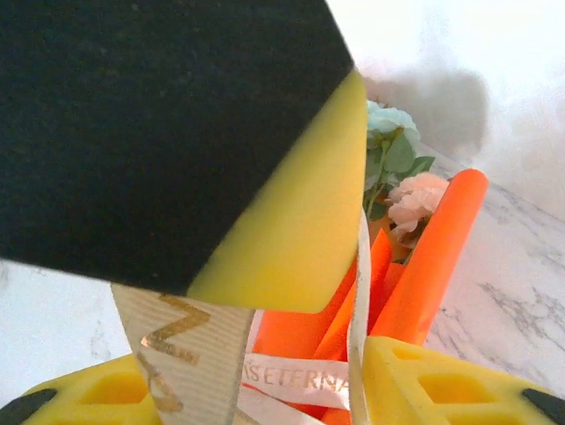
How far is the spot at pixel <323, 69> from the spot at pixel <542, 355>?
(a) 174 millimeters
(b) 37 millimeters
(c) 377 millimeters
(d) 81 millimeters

c

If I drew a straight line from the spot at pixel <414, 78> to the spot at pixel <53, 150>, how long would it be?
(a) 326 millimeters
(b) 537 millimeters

b

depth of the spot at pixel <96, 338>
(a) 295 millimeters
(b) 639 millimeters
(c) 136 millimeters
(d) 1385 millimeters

a

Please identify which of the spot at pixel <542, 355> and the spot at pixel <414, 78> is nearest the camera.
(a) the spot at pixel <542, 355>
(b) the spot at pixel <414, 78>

a

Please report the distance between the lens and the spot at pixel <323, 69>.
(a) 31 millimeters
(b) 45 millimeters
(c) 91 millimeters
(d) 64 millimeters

b

